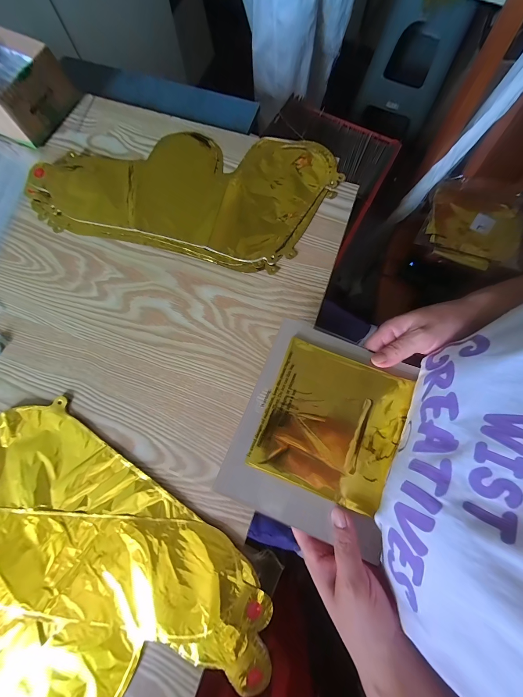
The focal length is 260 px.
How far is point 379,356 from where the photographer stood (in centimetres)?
28.0

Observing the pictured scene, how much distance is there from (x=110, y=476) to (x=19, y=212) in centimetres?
42.6

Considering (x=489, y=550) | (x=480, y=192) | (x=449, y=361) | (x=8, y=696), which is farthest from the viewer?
(x=480, y=192)

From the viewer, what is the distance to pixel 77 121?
447mm

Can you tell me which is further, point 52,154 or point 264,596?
point 52,154

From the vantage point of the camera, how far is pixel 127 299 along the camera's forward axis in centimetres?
36.7

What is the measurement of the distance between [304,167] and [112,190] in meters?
0.30

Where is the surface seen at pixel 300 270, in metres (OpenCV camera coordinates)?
(0.055, -0.110, 0.369)

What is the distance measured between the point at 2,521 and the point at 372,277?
1.24m

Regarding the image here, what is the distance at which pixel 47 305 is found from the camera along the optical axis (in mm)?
369

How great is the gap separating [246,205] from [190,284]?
0.476 ft

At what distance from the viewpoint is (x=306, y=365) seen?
0.28 m

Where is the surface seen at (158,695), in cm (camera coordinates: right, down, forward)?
(-10.5, 35.2, 26.4)

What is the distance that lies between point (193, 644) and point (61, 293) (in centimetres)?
45.1

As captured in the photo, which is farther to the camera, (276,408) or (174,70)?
(174,70)

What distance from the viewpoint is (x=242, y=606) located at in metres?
0.27

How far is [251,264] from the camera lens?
37.2 cm

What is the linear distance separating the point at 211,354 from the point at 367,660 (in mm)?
313

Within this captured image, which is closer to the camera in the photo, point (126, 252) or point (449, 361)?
point (449, 361)

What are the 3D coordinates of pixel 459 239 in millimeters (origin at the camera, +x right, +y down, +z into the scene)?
(511, -283, 675)

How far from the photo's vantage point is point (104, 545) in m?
0.29

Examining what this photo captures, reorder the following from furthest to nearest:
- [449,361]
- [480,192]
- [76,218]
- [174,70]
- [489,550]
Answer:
[174,70] → [480,192] → [76,218] → [449,361] → [489,550]

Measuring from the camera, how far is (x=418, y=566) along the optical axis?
0.17 m
